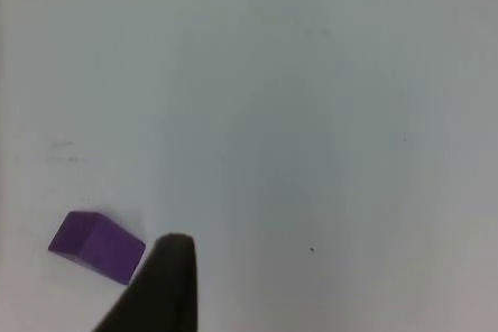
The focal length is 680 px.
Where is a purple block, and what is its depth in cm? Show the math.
Position in the image: (89, 238)
Endpoints: (88, 267), (109, 220)
Apparent size = √((109 - 88)² + (267 - 220)²) = 51 px
Real size ≈ 3.1 cm
Depth = focal length · real size / apparent size = 680 · 3.1 / 51 = 41.3 cm
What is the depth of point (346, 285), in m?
0.437
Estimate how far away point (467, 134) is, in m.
0.489
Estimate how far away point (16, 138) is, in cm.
48.7
